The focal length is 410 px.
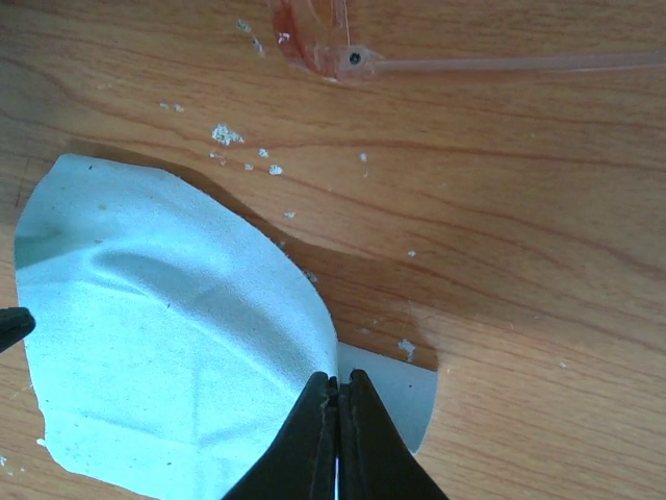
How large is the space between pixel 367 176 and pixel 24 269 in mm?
113

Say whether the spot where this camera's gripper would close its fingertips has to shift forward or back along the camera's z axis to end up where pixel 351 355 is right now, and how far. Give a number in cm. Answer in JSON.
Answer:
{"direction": "forward", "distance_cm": 2.5}

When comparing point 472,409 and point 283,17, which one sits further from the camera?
point 472,409

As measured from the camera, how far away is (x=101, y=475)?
157 mm

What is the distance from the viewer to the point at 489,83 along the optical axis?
96 mm

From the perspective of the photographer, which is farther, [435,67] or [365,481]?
[435,67]

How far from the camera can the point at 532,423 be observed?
11.9 cm

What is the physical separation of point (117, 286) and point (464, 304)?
0.10m

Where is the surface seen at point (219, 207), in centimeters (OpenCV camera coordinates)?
(-3.2, -1.1, 11.6)

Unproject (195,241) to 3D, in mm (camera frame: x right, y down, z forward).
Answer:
(-40, -2, 117)

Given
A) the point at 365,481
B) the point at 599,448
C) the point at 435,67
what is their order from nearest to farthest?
the point at 365,481, the point at 435,67, the point at 599,448

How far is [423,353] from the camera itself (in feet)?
0.39

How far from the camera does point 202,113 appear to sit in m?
0.11

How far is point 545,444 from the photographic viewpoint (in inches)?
4.71

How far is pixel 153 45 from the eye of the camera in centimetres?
10.8

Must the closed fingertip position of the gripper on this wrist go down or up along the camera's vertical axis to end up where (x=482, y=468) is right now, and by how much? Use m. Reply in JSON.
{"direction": "down", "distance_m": 0.036}

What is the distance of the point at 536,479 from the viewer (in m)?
0.12

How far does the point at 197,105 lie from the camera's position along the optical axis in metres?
0.11

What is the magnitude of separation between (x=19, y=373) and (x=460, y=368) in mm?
159

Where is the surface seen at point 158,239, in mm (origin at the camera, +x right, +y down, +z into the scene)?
(-51, -3, 119)

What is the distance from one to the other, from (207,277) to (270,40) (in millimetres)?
67

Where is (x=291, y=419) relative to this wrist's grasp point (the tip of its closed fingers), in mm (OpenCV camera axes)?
(-8, -4, -27)

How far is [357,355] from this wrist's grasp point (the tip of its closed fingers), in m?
0.03

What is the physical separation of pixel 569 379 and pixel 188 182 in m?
0.12

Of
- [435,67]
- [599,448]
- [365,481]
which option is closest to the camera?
[365,481]

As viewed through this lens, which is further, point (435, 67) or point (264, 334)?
point (264, 334)

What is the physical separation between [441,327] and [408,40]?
0.08 m
